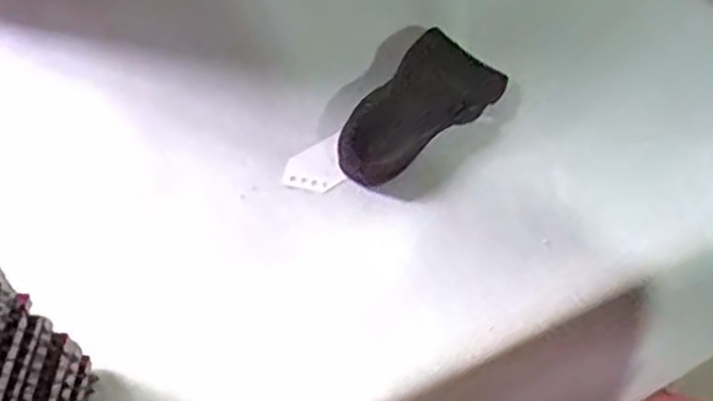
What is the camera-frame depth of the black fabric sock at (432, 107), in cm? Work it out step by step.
Opposite edges: (470, 54), (353, 181)
Physical span across the line of sight ~ 9.9 cm
Span in pixels = sqrt((470 - 353)**2 + (181 - 54)**2) = 173 px
Focal length ~ 750 px
Distance = focal length * physical span / span in pixels = 750 * 9.9 / 173 = 42.9 cm
